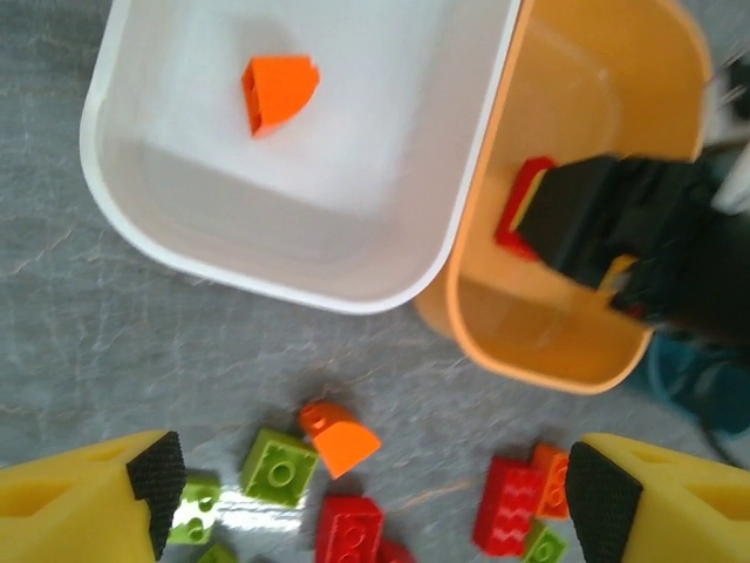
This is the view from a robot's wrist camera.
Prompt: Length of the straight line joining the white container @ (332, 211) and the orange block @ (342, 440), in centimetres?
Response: ~12.8 centimetres.

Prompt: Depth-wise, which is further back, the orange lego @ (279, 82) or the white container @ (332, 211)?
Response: The white container.

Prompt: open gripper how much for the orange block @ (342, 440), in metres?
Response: ~0.026 metres.

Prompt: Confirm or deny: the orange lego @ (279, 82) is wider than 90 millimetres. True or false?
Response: False.

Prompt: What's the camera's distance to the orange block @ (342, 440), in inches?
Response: ~9.8 inches.

